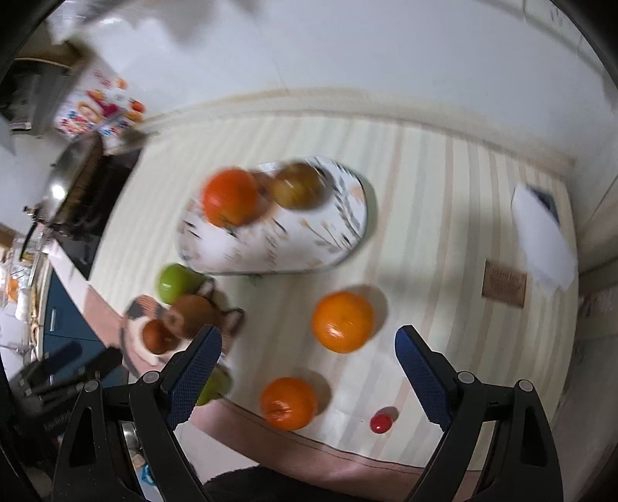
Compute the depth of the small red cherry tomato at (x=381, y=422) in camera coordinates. About 20.4 cm.
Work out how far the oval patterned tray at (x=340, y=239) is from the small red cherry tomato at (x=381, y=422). About 21.4 cm, straight-line.
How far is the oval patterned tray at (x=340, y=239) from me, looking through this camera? It's 27.8 cm away.
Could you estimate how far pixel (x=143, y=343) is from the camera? 27.2 cm.
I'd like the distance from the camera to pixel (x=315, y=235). It's 29.4 cm away.
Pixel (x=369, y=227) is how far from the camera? The depth is 28.8 cm.
